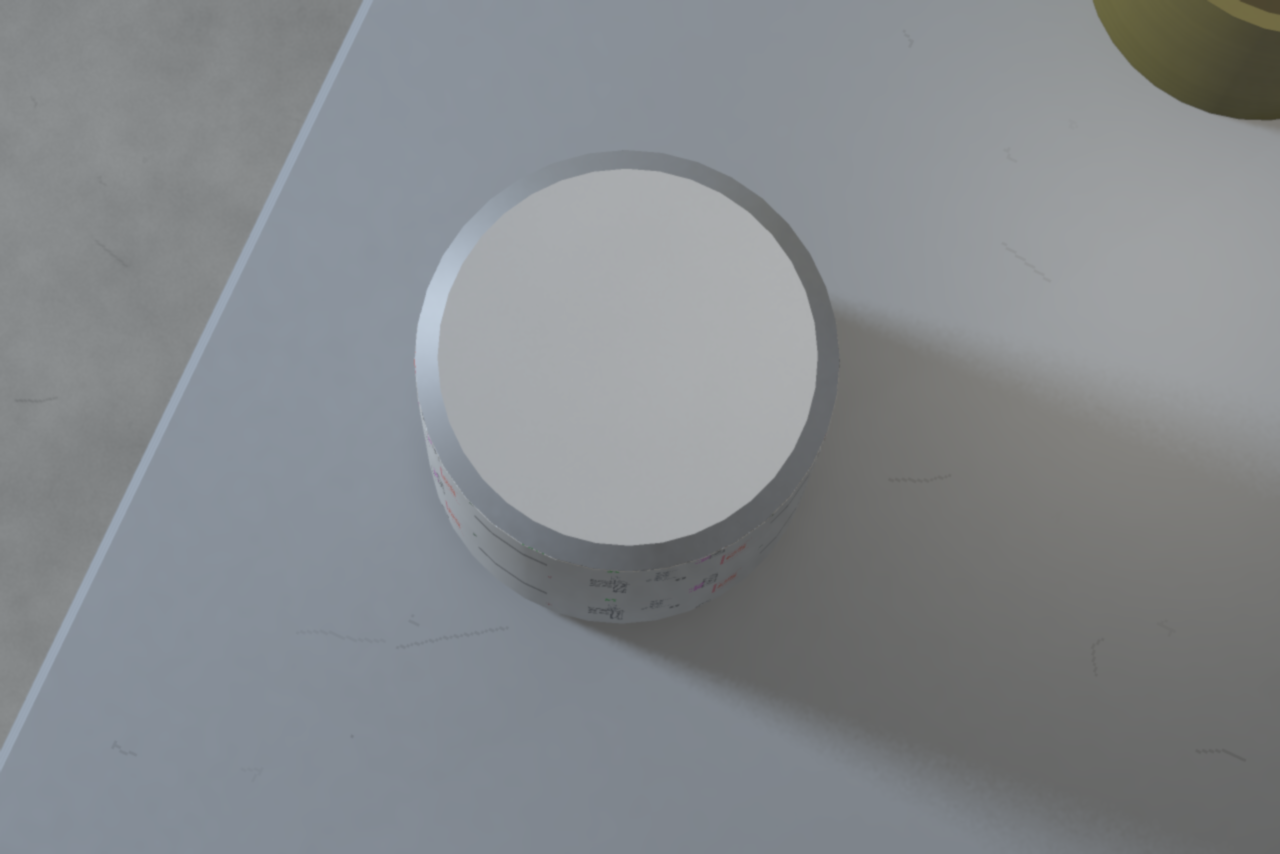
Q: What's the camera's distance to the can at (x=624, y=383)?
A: 99 cm
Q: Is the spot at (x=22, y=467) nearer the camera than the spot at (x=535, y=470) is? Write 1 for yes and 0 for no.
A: 0
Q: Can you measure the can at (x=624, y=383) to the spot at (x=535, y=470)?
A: 2 cm
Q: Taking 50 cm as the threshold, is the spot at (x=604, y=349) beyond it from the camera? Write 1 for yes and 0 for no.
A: 1
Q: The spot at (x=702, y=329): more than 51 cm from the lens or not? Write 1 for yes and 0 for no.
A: 1
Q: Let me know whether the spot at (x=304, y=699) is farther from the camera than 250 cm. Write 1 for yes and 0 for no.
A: 0
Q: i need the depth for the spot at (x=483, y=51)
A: 111 cm
